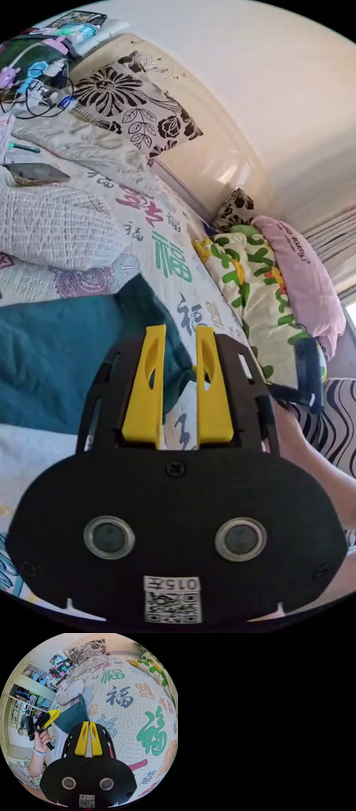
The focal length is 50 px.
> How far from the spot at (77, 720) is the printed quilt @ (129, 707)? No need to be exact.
23 cm
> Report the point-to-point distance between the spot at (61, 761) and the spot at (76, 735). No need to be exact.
5 cm
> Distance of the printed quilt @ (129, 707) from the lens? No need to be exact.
15 cm
